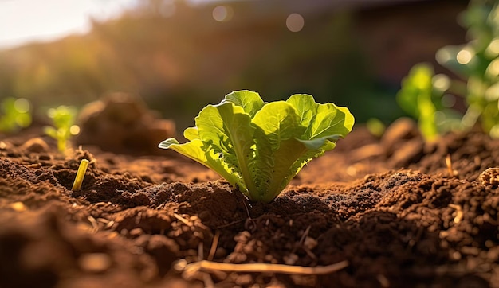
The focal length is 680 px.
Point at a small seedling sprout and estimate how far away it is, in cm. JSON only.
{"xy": [62, 125], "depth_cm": 60.1}
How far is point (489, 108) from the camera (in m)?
0.797
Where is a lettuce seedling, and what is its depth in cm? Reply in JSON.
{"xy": [262, 139], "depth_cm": 40.2}
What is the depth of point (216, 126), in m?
0.408
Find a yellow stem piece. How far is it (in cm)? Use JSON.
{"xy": [267, 268], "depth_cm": 33.7}
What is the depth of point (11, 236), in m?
0.293
